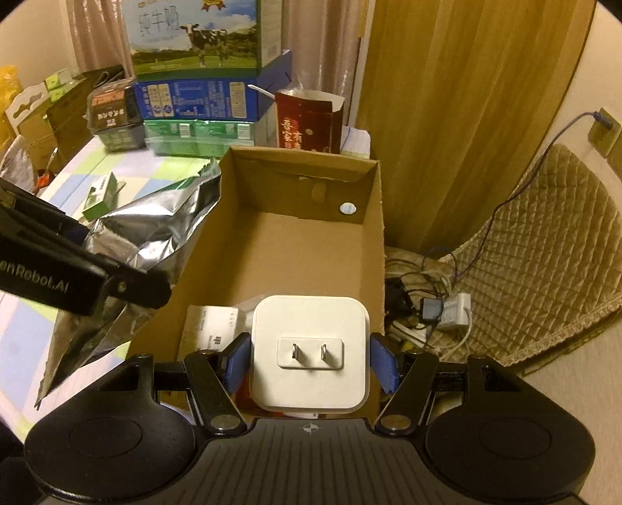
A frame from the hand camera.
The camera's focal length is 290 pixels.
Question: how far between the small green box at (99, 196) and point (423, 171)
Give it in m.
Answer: ~0.773 m

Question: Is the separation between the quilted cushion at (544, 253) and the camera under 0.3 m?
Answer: Nope.

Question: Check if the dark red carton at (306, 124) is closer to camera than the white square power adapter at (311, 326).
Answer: Nope.

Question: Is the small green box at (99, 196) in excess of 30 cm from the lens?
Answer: Yep.

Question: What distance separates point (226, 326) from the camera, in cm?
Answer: The depth is 30.7 cm.

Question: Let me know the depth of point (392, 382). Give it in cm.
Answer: Roughly 9.9 cm.

